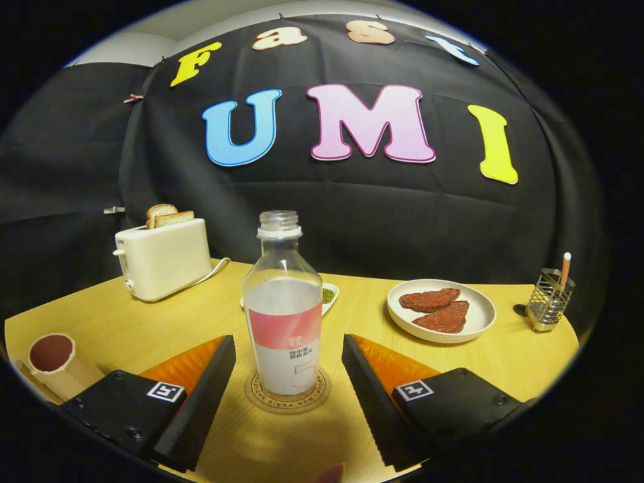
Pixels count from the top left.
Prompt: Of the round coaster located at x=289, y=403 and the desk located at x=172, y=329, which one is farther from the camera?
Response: desk

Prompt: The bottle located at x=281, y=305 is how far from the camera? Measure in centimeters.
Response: 12.3

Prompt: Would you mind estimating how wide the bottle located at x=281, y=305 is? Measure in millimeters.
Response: 51

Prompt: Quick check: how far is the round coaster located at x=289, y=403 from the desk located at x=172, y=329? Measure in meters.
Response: 0.255

